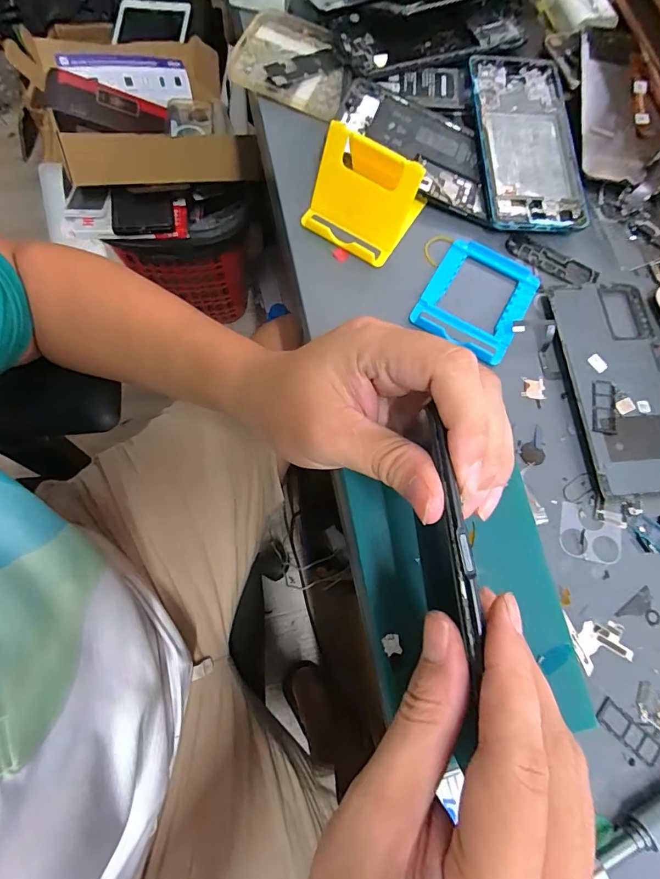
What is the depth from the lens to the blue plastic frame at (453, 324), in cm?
31.4
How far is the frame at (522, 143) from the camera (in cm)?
34.1
